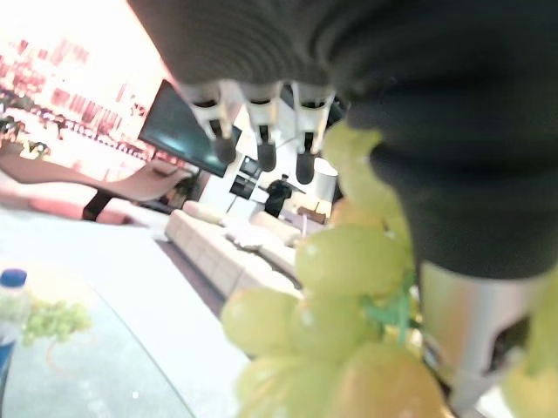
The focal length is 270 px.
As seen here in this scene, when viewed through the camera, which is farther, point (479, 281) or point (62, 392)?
point (62, 392)

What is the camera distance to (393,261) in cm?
8.0

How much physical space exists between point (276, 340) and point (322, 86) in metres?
0.101

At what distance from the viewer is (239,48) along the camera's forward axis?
7.1cm

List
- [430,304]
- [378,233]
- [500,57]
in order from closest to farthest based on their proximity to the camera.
[500,57]
[430,304]
[378,233]

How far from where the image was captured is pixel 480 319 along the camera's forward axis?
0.055 metres

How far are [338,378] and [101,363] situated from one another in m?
0.666

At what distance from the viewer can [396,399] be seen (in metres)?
0.065

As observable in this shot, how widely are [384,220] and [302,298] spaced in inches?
1.50

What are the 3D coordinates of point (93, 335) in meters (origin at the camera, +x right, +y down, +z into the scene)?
(-0.433, 0.247, 0.614)

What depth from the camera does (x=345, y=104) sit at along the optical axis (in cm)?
6.5

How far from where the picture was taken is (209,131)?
14.8cm

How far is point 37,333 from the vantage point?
1.752 ft

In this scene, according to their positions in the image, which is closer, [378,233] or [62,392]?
[378,233]

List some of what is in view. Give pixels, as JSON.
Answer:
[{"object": "grapes", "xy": [349, 261]}]

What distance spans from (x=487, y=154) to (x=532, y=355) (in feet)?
0.205

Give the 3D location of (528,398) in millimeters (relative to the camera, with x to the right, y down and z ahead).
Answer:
(68, 48, 75)

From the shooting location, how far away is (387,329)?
83mm
